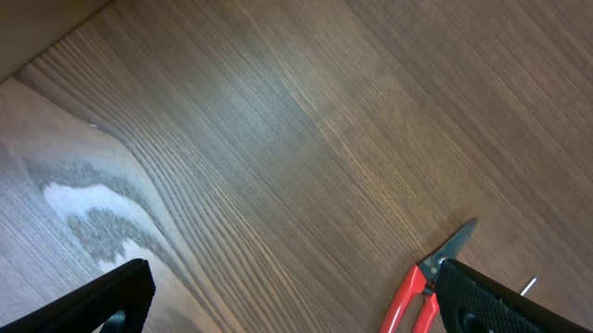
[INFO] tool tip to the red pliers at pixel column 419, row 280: 259 mm
